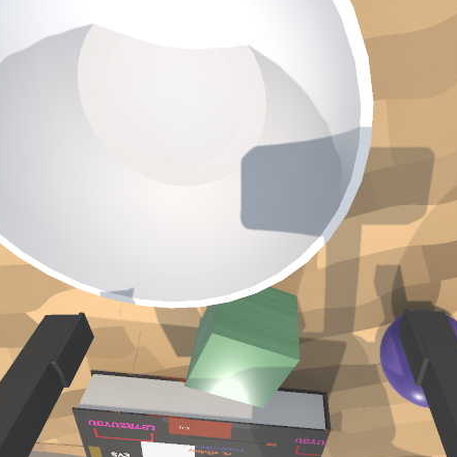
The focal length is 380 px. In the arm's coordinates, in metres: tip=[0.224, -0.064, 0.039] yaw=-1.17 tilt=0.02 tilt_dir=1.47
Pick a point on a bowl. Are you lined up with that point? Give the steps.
Bowl: at (154, 129)
Going straight down, the gripper lands at: (252, 252)
Gap right in the image ~ -0.035 m
Gap up in the image ~ 0.037 m
Image right, in the arm's axes = (cos(yaw), sin(yaw)) = (cos(-1.17), sin(-1.17)) = (0.390, -0.921)
Image up, in the arm's axes = (-sin(yaw), cos(yaw)) = (0.921, 0.390)
Move = gap right * image right + gap up * image up = -0.035 * (0.390, -0.921) + 0.037 * (0.921, 0.390) = (0.020, 0.047) m
New position = tip + move = (0.224, -0.064) + (0.020, 0.047) = (0.244, -0.017) m
Length of the move = sqrt(0.020**2 + 0.047**2) = 0.051 m
Lined up (within 0.02 m)? 0.051 >= 0.02, so no
